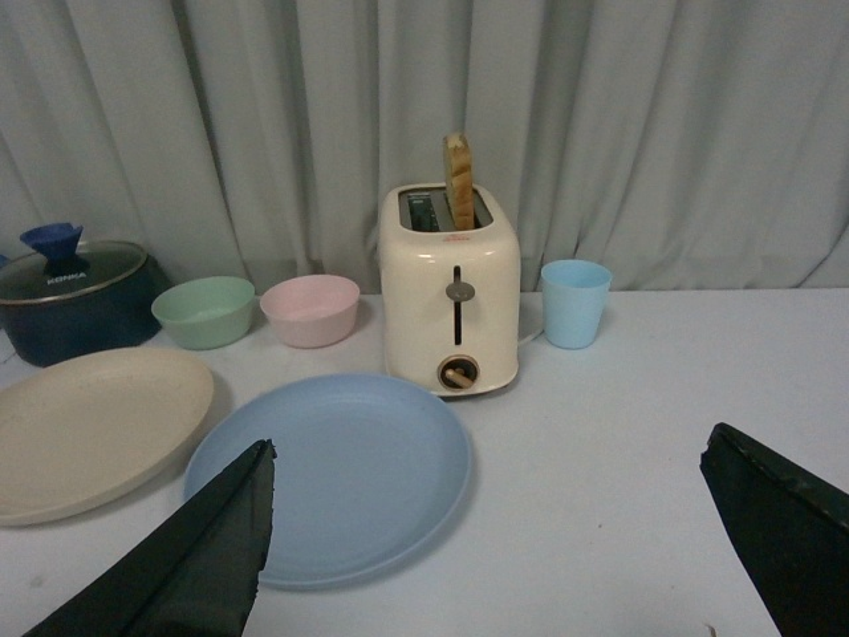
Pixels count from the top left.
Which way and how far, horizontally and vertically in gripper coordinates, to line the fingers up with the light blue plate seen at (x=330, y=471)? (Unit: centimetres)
The alignment correction needed for the light blue plate seen at (x=330, y=471) in the gripper frame is 8.8 cm to the left and 25.7 cm down.
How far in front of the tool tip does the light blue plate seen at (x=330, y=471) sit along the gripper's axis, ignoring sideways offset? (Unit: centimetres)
24.4 cm along the approach axis.
